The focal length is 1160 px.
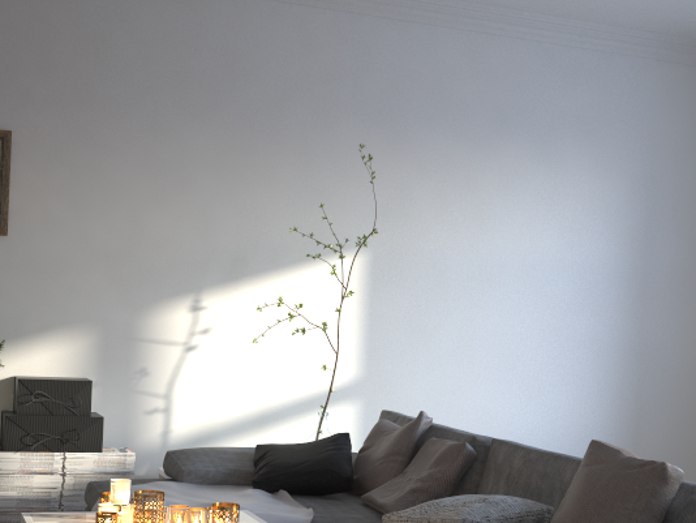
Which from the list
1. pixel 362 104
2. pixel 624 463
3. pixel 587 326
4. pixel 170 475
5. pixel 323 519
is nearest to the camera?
pixel 624 463

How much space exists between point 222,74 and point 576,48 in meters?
1.97

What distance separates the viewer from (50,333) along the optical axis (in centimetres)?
530

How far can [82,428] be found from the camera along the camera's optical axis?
5.08 metres

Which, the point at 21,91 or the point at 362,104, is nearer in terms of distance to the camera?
the point at 21,91

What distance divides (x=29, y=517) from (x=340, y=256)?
7.43 ft

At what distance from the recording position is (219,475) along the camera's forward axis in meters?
4.65

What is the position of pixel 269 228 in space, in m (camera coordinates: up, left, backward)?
(0.16, 0.38, -5.68)

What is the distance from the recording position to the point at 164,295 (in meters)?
5.48

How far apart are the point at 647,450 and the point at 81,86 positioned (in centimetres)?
358

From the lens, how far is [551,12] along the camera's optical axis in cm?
608

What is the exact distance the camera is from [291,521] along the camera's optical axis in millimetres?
4006

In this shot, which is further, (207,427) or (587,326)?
(587,326)

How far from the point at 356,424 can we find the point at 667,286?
2001 mm

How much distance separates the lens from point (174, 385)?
5485mm

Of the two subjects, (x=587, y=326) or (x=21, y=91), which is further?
(x=587, y=326)

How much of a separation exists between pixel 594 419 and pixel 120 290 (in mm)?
2672

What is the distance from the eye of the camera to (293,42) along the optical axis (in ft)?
18.9

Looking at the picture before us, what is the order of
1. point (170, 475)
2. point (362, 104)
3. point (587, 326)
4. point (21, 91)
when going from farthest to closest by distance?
point (587, 326), point (362, 104), point (21, 91), point (170, 475)

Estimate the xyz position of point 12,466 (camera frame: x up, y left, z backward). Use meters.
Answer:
(-0.88, 1.45, -4.96)

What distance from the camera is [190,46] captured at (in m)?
5.57

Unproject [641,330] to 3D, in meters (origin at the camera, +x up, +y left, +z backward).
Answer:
(-0.38, -1.64, -6.40)

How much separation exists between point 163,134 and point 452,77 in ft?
5.07
